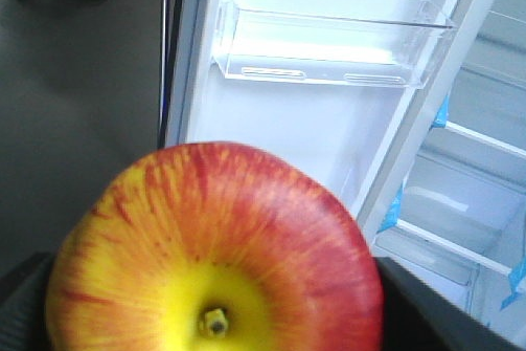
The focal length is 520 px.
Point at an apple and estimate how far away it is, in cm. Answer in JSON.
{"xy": [214, 288], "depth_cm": 9.5}
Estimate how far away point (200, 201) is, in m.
0.096
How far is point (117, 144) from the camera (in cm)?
218.9
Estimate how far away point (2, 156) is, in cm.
202.8
